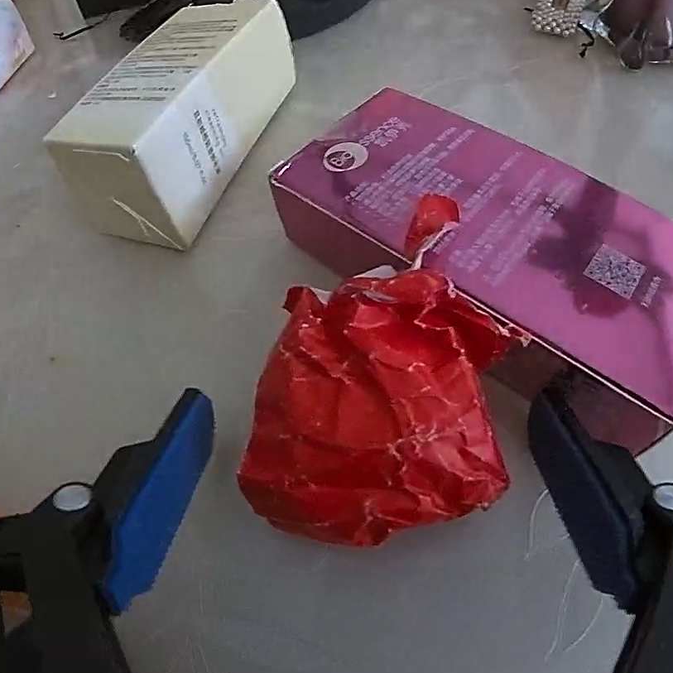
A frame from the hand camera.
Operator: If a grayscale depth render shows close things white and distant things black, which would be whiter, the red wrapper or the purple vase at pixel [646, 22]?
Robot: the red wrapper
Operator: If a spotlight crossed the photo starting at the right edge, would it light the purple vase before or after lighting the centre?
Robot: before
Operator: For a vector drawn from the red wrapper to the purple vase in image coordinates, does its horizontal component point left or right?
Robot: right
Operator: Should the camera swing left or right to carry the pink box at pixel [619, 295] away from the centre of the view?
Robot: left
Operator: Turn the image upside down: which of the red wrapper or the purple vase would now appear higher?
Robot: the red wrapper
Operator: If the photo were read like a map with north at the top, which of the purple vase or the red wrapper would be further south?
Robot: the red wrapper
